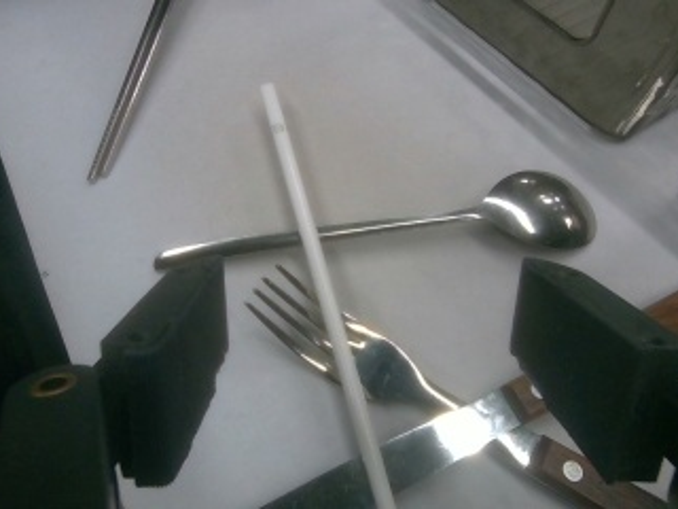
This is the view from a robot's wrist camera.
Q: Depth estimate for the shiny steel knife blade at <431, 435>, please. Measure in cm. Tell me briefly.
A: The shiny steel knife blade at <431, 435> lies at roughly 14.7 cm from the camera.
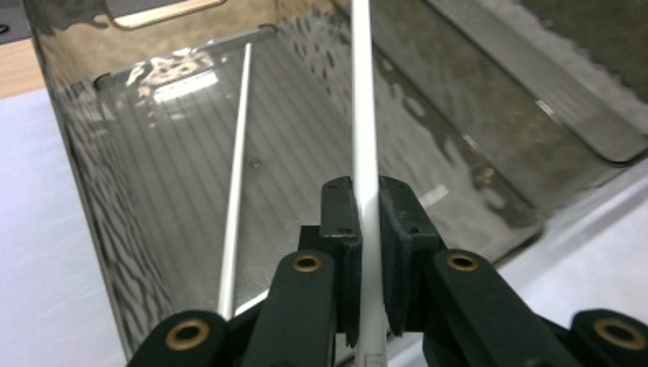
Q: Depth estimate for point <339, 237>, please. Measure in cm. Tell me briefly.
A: Point <339, 237> lies at roughly 7.7 cm from the camera.
